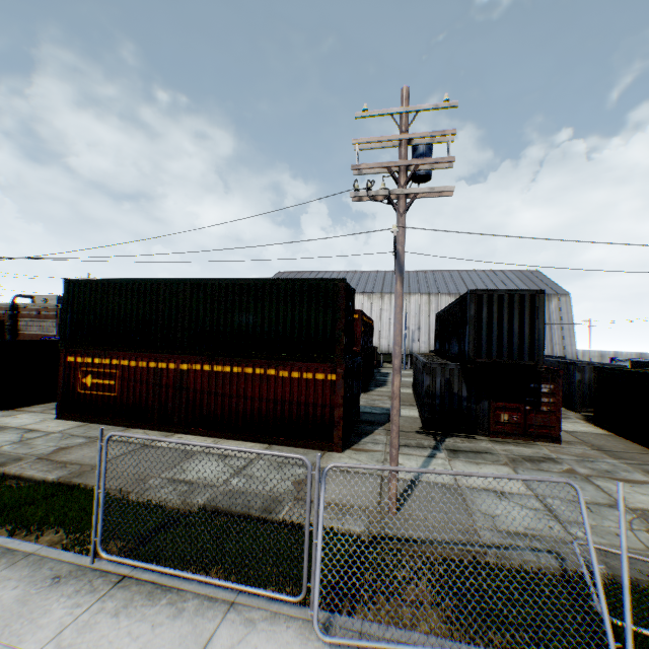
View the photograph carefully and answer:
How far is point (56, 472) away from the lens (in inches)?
344

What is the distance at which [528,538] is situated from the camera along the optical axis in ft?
21.5

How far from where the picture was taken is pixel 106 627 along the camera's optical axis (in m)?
4.24

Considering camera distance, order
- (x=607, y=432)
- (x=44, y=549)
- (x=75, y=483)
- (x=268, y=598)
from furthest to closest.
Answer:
(x=607, y=432) > (x=75, y=483) > (x=44, y=549) > (x=268, y=598)

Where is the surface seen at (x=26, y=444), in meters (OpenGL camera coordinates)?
(-9.79, -3.95, -10.67)

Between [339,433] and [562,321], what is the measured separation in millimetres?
46733

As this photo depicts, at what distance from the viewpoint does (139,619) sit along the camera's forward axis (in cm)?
438

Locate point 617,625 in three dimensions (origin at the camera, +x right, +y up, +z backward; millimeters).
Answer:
(4061, -4173, -4504)

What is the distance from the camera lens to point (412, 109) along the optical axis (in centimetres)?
758

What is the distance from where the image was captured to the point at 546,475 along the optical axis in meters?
9.86

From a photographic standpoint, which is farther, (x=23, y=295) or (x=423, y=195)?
(x=23, y=295)

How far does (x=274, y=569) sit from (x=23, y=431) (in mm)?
11903

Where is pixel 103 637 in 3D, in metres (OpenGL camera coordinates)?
(-2.79, -3.95, -4.10)

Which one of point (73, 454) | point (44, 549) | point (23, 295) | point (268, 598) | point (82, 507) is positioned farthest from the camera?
point (23, 295)

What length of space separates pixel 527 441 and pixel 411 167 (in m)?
11.9

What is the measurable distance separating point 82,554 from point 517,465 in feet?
38.1

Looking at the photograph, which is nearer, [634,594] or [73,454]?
[634,594]

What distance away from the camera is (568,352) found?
143 ft

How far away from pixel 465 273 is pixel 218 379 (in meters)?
55.0

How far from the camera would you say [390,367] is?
49.2m

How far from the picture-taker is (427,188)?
740 centimetres

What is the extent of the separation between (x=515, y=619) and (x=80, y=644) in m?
6.00

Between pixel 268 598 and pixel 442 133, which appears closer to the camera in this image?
pixel 268 598
